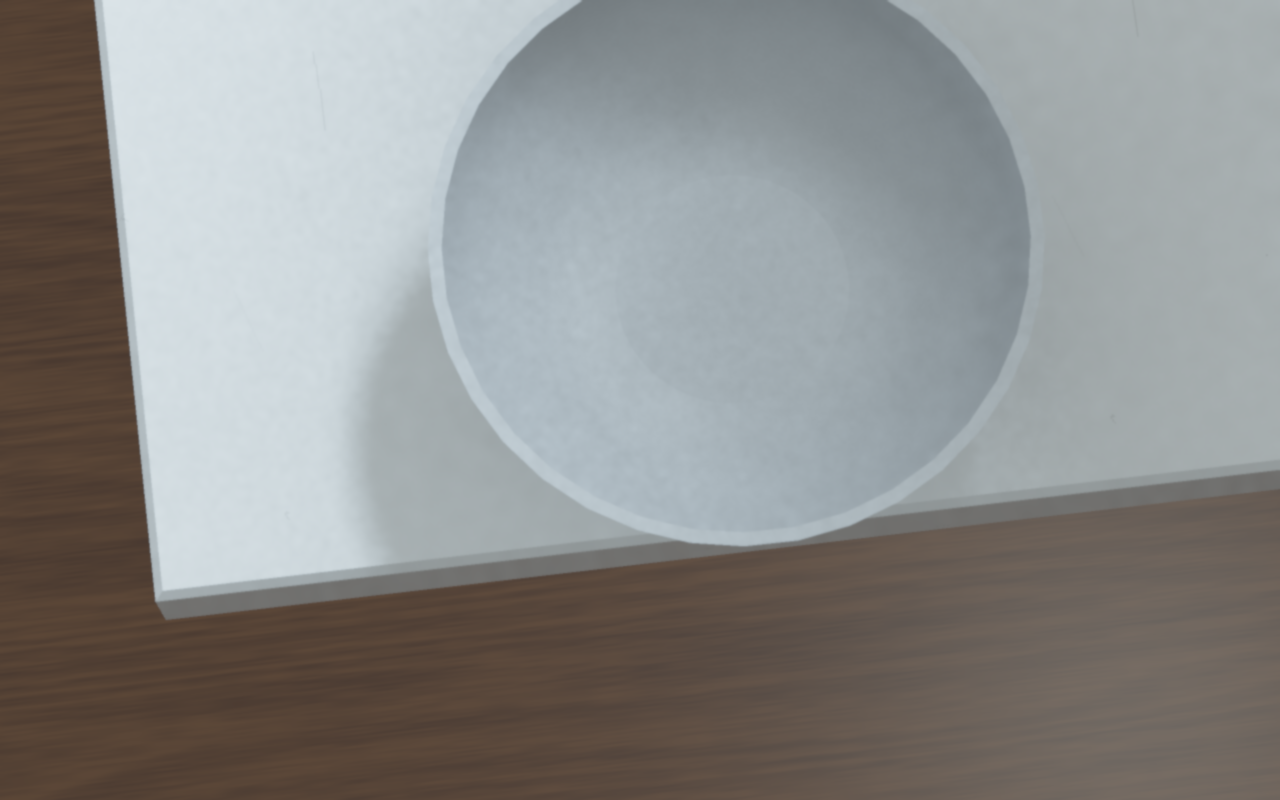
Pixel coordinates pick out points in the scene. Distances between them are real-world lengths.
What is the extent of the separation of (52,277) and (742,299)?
2.284ft

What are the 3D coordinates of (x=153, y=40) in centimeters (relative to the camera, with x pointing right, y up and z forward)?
(-11.2, 8.3, 117.0)

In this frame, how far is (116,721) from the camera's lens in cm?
177.8

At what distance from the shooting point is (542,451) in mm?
1112

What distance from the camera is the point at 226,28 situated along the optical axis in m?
1.171

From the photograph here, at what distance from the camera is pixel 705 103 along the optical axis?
1.157 metres

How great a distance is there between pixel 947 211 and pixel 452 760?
668 millimetres

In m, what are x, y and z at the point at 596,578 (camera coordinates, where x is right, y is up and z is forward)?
(-0.015, -0.063, 1.788)

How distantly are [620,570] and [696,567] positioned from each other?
27 mm

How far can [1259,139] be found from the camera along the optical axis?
116.6 centimetres

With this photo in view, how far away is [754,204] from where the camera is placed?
1158 mm

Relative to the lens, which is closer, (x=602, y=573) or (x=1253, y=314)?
(x=1253, y=314)

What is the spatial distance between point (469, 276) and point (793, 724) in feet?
2.211

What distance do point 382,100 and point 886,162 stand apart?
0.117 m

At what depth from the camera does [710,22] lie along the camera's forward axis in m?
1.143

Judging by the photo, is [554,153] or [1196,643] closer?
[554,153]

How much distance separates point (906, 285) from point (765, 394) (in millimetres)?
40

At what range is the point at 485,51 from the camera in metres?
1.170

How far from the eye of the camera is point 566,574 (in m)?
1.789

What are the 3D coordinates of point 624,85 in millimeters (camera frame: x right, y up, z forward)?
(-4, 71, 1149)

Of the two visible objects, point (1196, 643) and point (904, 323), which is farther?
point (1196, 643)
